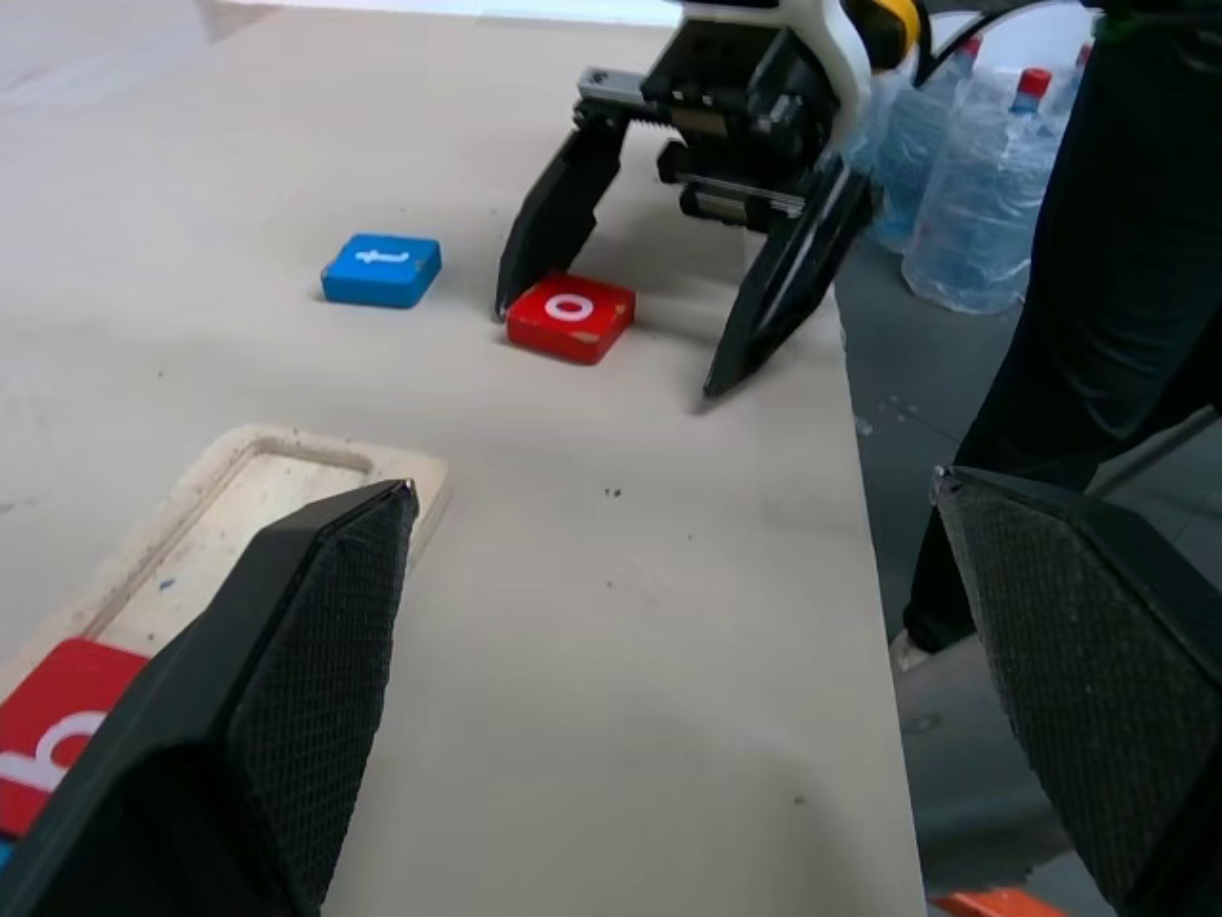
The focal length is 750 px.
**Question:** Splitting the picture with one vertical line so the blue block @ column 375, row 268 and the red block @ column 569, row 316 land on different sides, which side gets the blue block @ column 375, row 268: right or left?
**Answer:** Left

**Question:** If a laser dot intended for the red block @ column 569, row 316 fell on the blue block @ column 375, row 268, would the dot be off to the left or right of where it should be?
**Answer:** Left

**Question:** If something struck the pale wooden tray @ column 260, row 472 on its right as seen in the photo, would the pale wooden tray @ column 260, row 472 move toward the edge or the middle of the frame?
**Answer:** The edge

